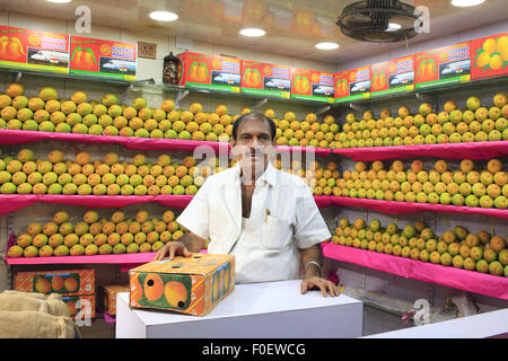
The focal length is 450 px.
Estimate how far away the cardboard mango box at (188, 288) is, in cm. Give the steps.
Edges: (129, 284), (235, 284)
Real span ≈ 26.8 cm
Span in pixels = 235 - 129 = 106 px
Depth = focal length * real span / span in pixels = 450 * 26.8 / 106 = 113.8 cm
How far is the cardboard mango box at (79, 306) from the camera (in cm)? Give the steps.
Edges: (62, 299), (95, 299)
Real span ≈ 29.6 cm
Span in pixels = 95 - 62 = 33 px
Depth = focal length * real span / span in pixels = 450 * 29.6 / 33 = 403.6 cm
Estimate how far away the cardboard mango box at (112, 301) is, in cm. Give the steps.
Edges: (114, 284), (114, 315)
Real span ≈ 28.9 cm
Span in pixels = 315 - 284 = 31 px
Depth = focal length * real span / span in pixels = 450 * 28.9 / 31 = 419.5 cm
